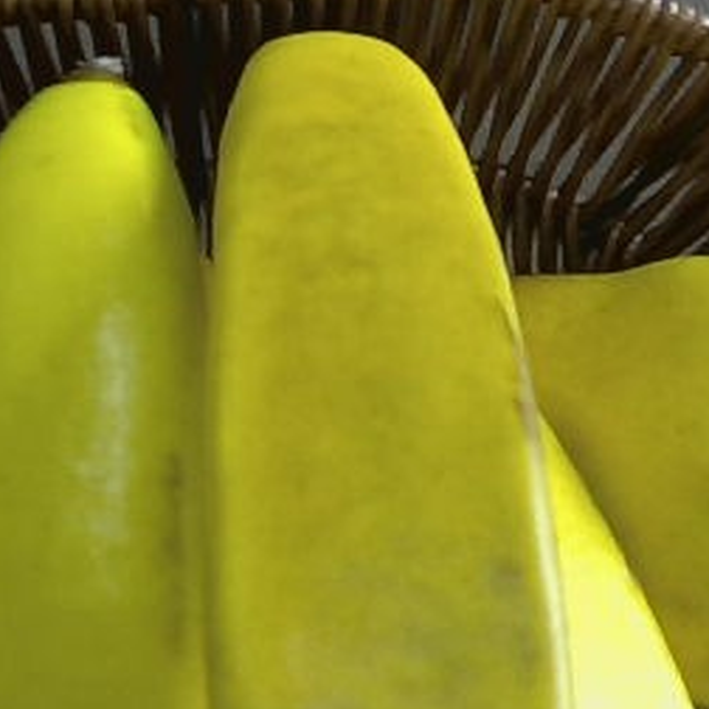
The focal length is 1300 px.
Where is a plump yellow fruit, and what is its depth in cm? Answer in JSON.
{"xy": [389, 654], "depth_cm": 11.4}
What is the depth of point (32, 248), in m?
0.185
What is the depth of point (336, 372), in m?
0.130
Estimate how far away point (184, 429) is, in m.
0.176
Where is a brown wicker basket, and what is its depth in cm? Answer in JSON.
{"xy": [631, 133], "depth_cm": 26.0}
